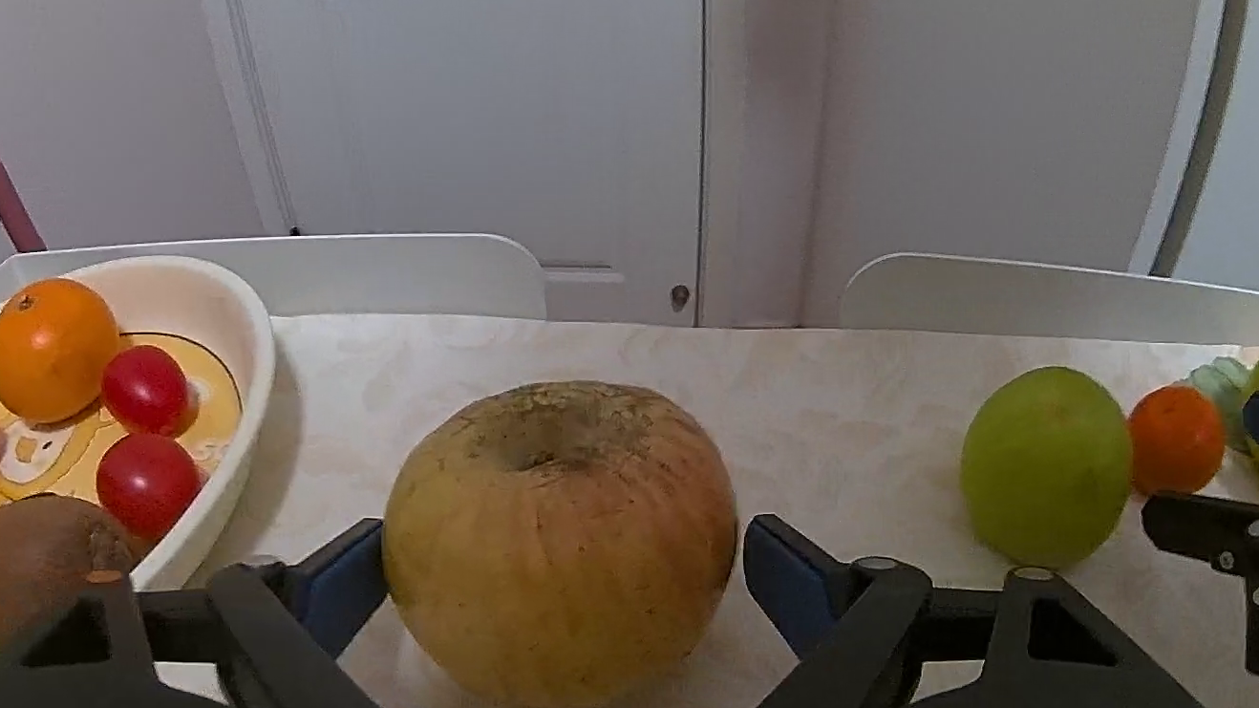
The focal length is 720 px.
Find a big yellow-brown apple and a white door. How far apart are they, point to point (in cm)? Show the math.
Big yellow-brown apple: pixel (561, 527), depth ≈ 11.4 cm
White door: pixel (483, 41), depth ≈ 102.9 cm
Difference in the image plane ≈ 55.4 cm
Depth difference = 102.9 − 11.4 = 91.5 cm
Total distance = √(difference in the image plane² + depth difference²) = √(55.4² + 91.5²) = 107.0 cm
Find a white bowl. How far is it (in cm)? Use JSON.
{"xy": [245, 326], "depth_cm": 22.5}
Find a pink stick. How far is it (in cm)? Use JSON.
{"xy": [6, 193], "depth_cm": 36.5}
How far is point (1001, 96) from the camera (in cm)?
42.1
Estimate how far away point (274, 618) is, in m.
0.083
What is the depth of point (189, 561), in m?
0.158
